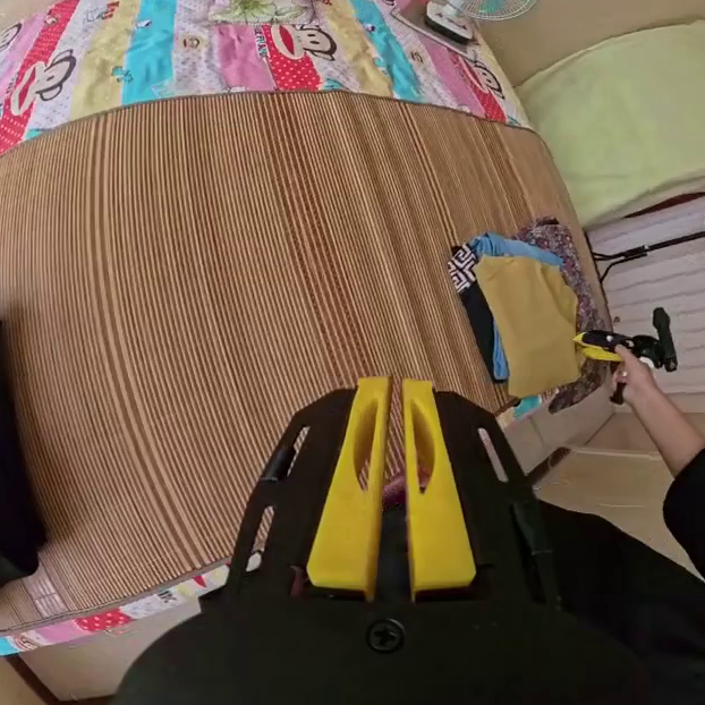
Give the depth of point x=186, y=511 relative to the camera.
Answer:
I'd say 37.9 cm.
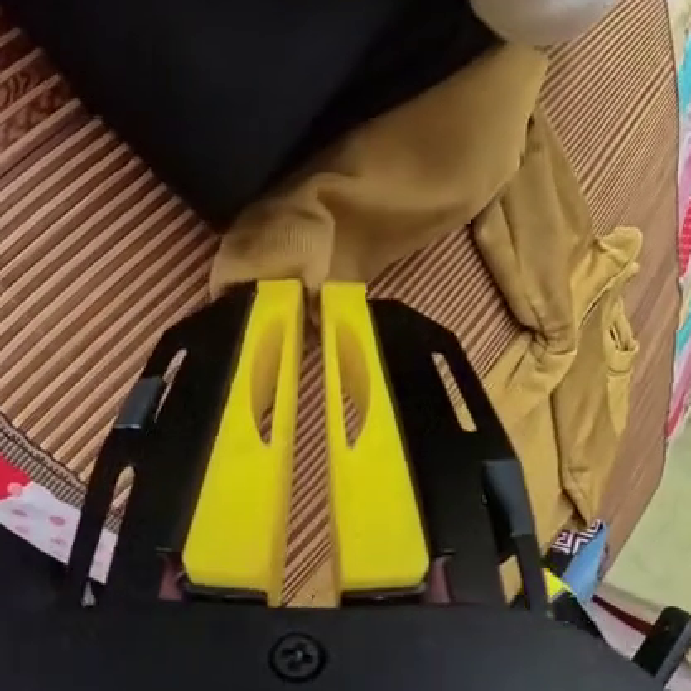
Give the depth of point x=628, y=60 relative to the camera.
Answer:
I'd say 38.6 cm.
